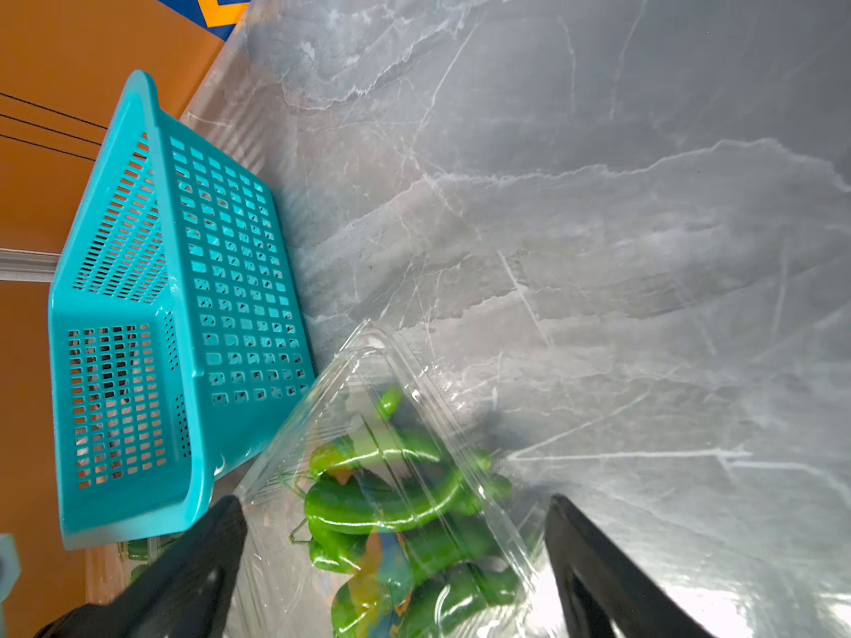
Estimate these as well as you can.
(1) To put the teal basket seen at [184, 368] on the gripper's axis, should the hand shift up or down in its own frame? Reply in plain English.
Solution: For pointing at the teal basket seen at [184, 368], the required vertical shift in the gripper's frame is down.
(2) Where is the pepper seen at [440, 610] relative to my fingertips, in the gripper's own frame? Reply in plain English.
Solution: In the end effector's frame, the offset from the fingertips to the pepper seen at [440, 610] is 22 mm right, 105 mm down and 30 mm forward.
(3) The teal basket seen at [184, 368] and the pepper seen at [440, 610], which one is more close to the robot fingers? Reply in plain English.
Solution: Between the teal basket seen at [184, 368] and the pepper seen at [440, 610], the closer to the fingers is the pepper.
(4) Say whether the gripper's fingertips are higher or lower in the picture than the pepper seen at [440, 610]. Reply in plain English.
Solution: In the picture, the gripper's fingertips appear higher than the pepper seen at [440, 610].
